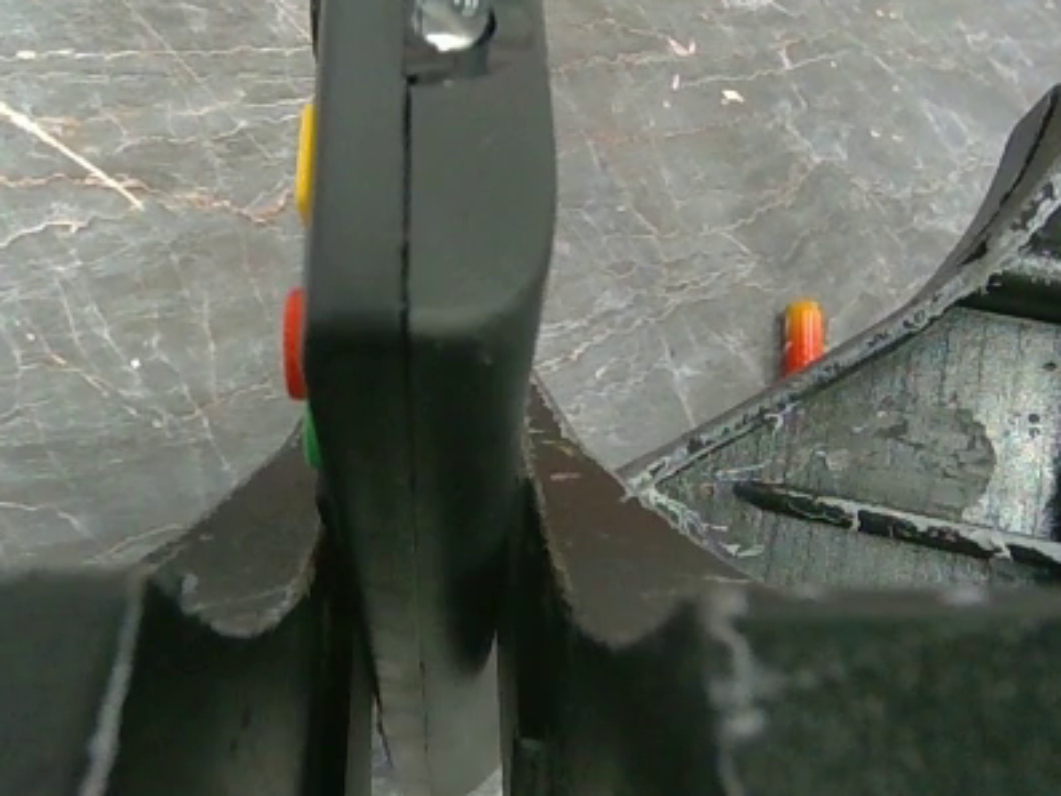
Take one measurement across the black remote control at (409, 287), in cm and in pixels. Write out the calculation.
Physical size ≈ 1.4 cm
Edges: (302, 283), (543, 293)
Size in the image = sqrt((543 - 302)^2 + (293 - 283)^2) = 241 px
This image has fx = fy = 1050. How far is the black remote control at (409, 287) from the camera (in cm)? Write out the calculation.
Distance = focal length * physical size / size in the image = 1050 * 1.4 / 241 = 6.1 cm
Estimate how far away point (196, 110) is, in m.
0.270
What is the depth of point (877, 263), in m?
0.347
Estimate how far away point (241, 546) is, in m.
0.083
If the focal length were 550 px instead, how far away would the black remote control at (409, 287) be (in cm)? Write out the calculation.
Distance = focal length * physical size / size in the image = 550 * 1.4 / 241 = 3.2 cm
